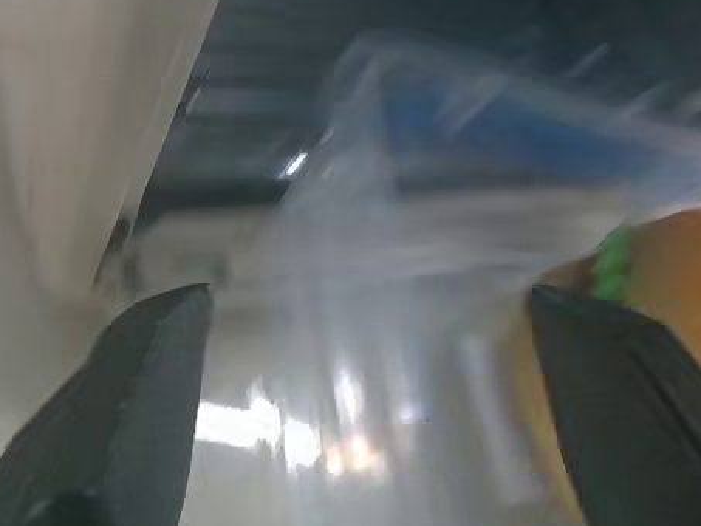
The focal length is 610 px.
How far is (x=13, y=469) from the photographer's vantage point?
0.061m

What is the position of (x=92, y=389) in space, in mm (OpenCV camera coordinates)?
(-29, 14, 68)

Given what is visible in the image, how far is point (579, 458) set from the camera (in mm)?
81

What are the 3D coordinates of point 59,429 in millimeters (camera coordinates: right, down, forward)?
(-31, 18, 63)

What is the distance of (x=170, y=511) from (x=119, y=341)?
0.022m

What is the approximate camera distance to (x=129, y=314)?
84 millimetres

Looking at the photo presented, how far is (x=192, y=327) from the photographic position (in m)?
0.090

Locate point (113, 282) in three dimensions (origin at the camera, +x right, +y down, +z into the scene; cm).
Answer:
(-6.7, 0.5, 17.1)

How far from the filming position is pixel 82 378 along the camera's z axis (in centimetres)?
7.0

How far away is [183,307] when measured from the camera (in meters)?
0.086

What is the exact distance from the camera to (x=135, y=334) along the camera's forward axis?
3.02 inches

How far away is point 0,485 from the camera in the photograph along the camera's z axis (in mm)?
61

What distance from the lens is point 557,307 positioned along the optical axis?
9.0 cm
